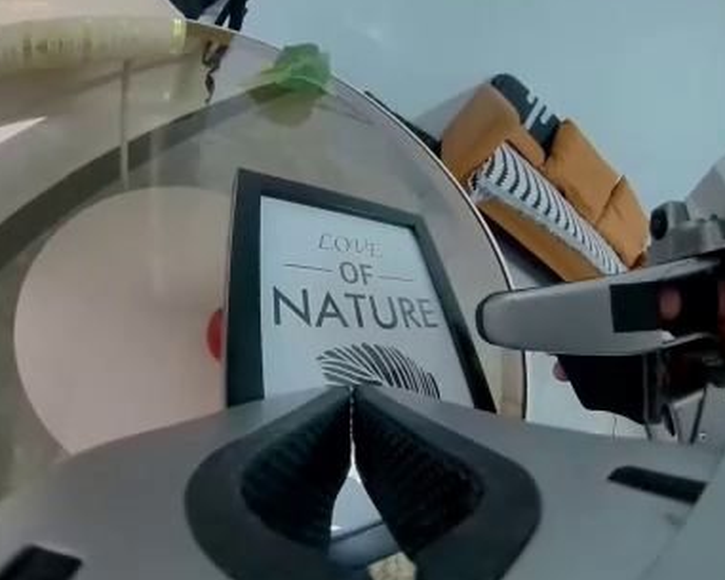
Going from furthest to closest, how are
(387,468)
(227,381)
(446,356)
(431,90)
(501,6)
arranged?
(431,90)
(501,6)
(446,356)
(227,381)
(387,468)

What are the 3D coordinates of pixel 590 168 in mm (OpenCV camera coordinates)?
(1375, -679, 1378)

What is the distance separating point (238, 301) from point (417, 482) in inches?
4.05

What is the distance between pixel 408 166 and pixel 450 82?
151.7 centimetres

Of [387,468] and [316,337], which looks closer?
[387,468]

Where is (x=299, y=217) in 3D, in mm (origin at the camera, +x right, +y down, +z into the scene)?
(-36, -41, 157)

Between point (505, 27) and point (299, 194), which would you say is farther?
point (505, 27)

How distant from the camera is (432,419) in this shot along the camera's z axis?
0.09 m

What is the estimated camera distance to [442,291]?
0.18m

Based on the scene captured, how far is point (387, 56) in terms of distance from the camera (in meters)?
1.35

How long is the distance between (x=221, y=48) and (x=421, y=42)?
4.954 feet

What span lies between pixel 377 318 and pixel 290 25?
1932mm

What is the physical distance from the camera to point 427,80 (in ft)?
4.66

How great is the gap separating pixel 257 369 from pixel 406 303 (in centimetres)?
8.7

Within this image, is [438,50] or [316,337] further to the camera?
[438,50]

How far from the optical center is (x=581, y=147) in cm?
133.3

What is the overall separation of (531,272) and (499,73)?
1.15 m

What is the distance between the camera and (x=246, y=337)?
0.13 metres

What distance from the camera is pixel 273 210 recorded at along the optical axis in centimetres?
15.1

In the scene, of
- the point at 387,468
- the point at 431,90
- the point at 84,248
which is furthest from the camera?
the point at 431,90

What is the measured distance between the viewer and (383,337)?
0.15 meters

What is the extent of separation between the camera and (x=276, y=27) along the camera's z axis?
1.25 m

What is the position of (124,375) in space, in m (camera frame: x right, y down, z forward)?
(-0.279, 0.111, 0.283)
